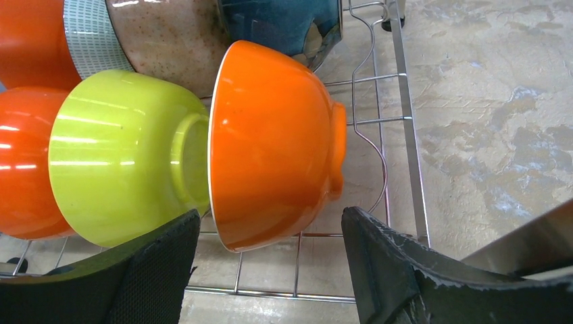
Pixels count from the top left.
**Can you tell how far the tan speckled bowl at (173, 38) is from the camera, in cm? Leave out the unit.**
18

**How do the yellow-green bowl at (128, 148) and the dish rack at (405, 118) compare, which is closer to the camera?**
yellow-green bowl

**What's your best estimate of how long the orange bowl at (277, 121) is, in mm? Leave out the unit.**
94

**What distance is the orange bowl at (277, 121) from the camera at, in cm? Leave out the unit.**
13

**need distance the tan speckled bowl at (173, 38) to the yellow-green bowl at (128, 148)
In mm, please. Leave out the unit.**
79

